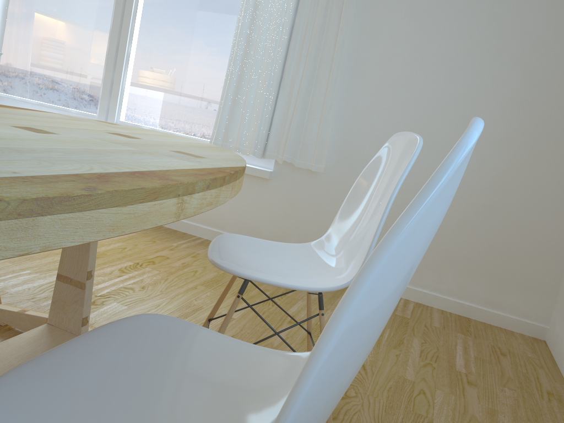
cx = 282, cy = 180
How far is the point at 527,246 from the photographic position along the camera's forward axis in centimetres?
261

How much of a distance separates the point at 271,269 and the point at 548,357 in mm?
1761

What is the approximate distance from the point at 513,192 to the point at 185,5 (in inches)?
94.1

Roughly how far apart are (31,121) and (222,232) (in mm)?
1996

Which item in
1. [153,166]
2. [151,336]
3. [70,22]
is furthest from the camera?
[70,22]

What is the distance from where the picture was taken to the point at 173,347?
802 mm

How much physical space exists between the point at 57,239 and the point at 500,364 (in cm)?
216

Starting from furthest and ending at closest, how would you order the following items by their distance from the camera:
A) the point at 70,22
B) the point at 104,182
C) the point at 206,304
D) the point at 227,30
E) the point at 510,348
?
1. the point at 70,22
2. the point at 227,30
3. the point at 510,348
4. the point at 206,304
5. the point at 104,182

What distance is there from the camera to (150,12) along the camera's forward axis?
342 cm

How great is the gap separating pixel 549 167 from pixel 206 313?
1.90 metres

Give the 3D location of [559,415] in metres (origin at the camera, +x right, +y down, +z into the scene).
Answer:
(1.03, 0.87, 1.81)

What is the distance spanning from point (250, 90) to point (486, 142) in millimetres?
1384

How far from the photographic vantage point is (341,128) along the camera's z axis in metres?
2.91

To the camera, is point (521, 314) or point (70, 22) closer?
point (521, 314)

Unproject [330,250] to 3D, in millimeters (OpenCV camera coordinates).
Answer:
(152, 218, 1524)

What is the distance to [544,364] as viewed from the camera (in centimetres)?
226

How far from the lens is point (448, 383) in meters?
1.89

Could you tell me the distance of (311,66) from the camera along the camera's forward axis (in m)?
2.86

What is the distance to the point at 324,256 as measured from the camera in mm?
1512

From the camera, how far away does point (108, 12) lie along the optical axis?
11.6ft

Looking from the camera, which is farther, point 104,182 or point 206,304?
point 206,304

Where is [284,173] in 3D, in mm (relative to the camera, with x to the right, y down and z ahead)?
(16, -47, 3049)
